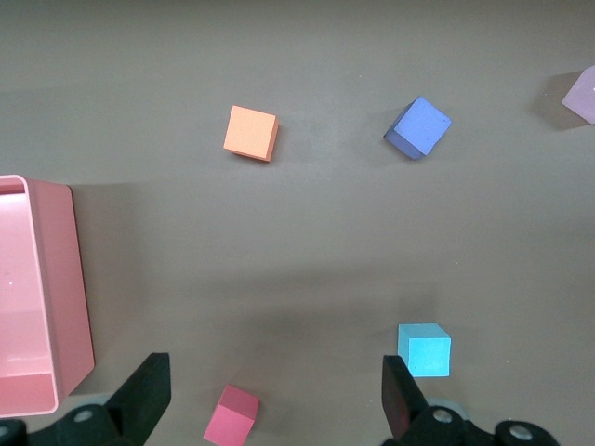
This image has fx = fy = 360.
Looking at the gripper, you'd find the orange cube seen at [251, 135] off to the left in this shot.
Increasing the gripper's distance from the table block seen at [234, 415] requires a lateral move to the right.
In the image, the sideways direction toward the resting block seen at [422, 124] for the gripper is right.
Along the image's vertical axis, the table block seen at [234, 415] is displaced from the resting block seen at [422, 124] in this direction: down.
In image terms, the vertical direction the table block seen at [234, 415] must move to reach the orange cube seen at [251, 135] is up.
